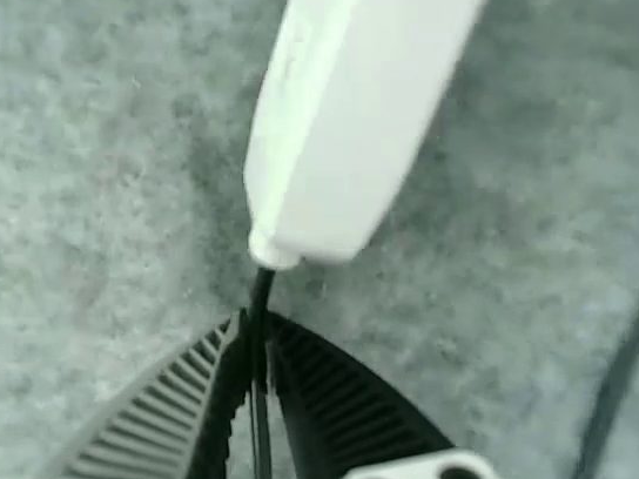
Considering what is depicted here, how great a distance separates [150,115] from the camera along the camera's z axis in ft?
0.284

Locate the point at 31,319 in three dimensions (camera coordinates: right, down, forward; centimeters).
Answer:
(-5.8, 1.6, 10.5)

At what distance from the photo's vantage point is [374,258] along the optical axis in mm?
100

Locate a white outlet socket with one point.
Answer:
[360,101]

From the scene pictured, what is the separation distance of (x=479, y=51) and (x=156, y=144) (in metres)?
0.054

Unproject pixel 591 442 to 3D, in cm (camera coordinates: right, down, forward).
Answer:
(6.1, 4.5, 12.5)

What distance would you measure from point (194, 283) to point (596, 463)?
0.331 feet

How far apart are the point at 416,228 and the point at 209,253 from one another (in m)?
0.038

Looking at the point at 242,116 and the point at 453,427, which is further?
the point at 453,427

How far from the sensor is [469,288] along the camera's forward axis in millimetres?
103

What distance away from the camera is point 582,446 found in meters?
0.125

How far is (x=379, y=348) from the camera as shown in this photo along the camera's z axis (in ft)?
0.362

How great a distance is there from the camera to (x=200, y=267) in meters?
0.100

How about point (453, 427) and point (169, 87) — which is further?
point (453, 427)

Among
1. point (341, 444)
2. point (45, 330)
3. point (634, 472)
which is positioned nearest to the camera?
point (341, 444)

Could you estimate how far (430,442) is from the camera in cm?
8.2

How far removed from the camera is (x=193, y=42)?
0.081 m
